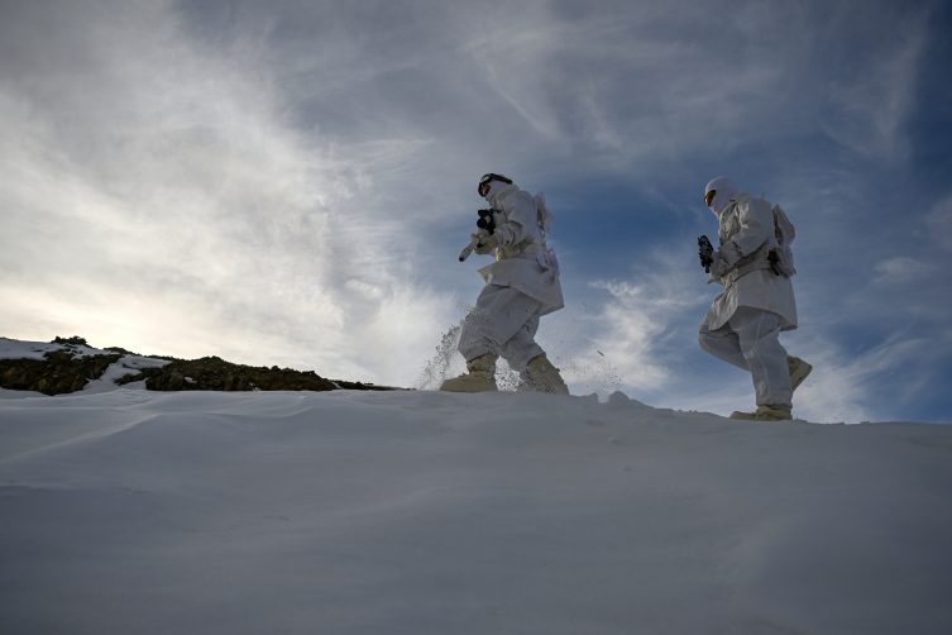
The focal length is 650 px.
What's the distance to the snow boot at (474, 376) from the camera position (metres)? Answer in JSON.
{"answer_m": 4.69}
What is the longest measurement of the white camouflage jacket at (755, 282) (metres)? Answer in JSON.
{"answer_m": 1.02}
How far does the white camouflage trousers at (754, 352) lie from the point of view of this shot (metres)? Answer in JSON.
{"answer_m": 4.52}
